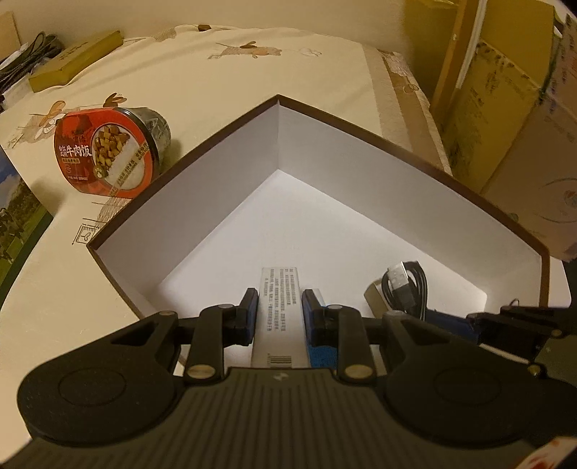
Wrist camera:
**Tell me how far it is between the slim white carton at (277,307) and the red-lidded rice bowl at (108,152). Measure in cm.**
Just about 31.6 centimeters.

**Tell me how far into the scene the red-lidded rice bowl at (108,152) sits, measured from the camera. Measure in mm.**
Roughly 297 millimeters from the viewpoint.

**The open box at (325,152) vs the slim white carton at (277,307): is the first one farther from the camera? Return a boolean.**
True

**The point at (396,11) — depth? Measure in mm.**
It's 582 millimeters away.

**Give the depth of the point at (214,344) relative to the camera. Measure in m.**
The depth is 0.075 meters.

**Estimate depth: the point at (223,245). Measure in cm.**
Its depth is about 30.6 centimeters.

